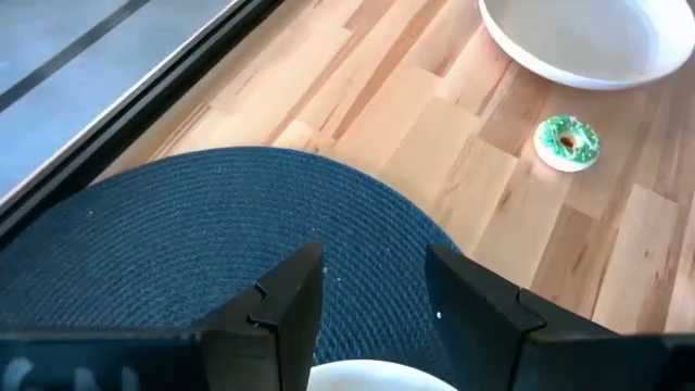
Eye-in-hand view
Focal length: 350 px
- the green donut @ column 566, row 143 approach depth from the jaw tips: 18.7 centimeters
- the green donut @ column 566, row 143 left-right relation to gripper: Right
- the green donut @ column 566, row 143 above/below tool axis (wrist cam): Up: 0.1 centimeters
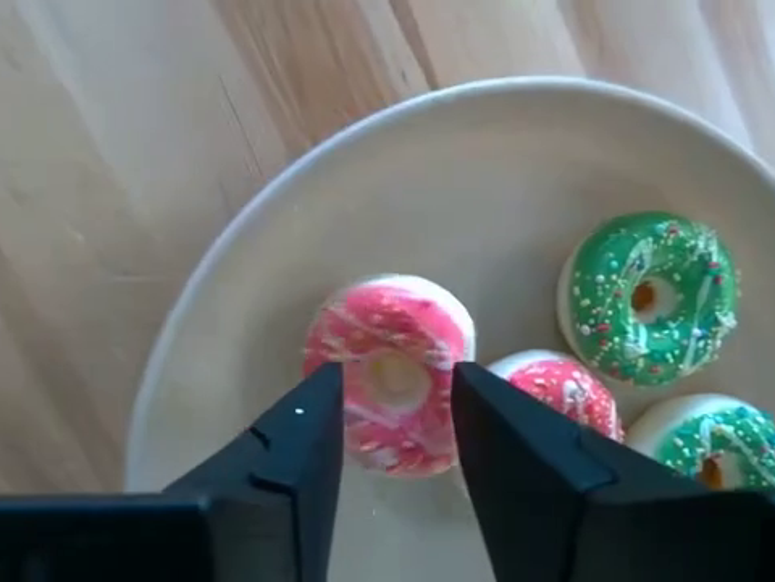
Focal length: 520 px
- the pink-white donut @ column 386, row 359 approach depth from the jaw tips: 1.8 centimeters
- the beige plate @ column 234, row 324 left-right relation to gripper: Left
- the beige plate @ column 234, row 324 above/below tool axis (wrist cam): Up: 0.3 centimeters
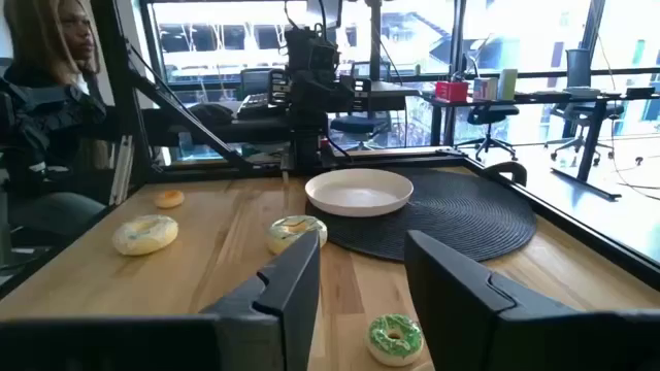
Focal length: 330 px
- the tiny green donut @ column 395, row 337 approach depth from the jaw tips: 13.0 centimeters
- the tiny green donut @ column 395, row 337 left-right relation to gripper: Right
- the tiny green donut @ column 395, row 337 above/below tool axis (wrist cam): Down: 17.0 centimeters
